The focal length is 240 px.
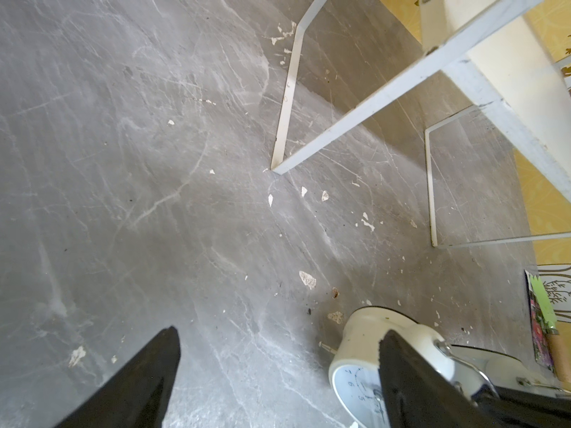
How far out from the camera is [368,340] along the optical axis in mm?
187

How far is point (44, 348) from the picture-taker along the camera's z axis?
130mm

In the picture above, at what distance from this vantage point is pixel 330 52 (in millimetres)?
334

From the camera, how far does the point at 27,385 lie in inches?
4.88

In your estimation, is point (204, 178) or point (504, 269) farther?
point (504, 269)

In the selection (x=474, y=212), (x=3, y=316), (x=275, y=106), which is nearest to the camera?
(x=3, y=316)

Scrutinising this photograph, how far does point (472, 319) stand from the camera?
38.9 centimetres

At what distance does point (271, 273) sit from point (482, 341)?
0.387 metres

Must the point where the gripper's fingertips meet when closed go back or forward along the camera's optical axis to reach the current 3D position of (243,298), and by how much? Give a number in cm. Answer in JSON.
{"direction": "forward", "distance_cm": 10.1}

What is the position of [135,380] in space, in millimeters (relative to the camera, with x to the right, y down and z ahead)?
(-45, 46, 70)

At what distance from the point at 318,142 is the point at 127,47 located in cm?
17.1

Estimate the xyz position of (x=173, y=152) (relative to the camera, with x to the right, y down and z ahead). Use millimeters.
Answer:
(-91, -47, 189)

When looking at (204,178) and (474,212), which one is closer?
(204,178)

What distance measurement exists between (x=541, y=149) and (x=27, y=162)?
1.066 feet

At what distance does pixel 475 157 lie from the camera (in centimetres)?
54.3

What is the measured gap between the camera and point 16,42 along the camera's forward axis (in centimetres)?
14.6

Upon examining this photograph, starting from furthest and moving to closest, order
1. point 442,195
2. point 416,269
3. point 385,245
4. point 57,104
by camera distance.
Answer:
point 442,195, point 416,269, point 385,245, point 57,104

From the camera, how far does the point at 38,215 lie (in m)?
0.138

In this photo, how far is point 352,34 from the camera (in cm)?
37.5

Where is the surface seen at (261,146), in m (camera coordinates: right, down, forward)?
(-0.025, -0.064, 0.238)

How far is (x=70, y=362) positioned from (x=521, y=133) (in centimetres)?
29.7

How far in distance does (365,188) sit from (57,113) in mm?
305

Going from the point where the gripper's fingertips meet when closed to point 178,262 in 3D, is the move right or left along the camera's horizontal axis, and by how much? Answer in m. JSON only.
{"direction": "left", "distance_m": 0.076}

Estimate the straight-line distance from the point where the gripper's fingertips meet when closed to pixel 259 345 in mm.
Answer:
115

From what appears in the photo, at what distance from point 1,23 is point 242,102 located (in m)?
0.170

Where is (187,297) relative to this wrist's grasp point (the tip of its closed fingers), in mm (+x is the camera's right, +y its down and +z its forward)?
(-68, 10, 78)

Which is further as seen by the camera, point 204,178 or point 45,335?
point 204,178
